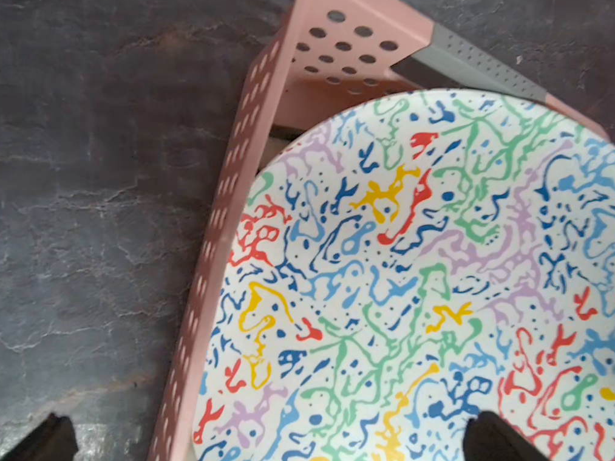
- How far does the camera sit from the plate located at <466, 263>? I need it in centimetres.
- Roughly 20.2cm.
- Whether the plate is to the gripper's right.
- Yes.
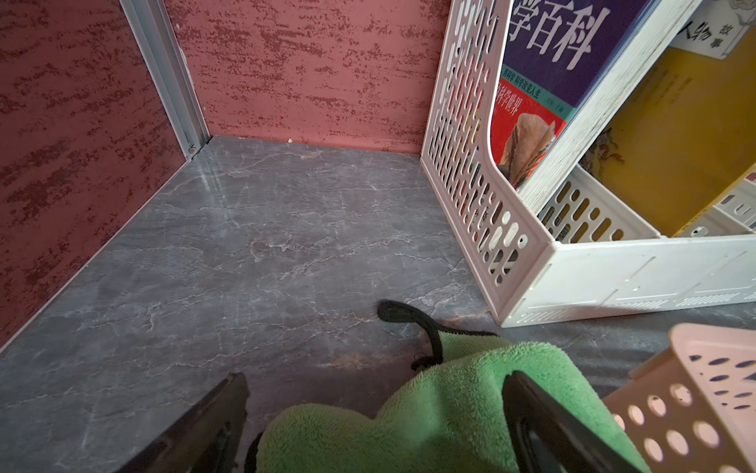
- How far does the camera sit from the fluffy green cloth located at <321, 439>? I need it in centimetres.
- Roughly 12.7cm.
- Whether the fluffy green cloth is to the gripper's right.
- No.
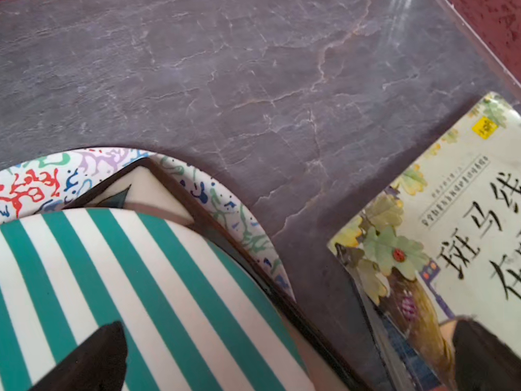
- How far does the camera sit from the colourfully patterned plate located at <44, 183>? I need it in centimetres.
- Roughly 22.4cm.
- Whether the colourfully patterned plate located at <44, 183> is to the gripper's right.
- No.
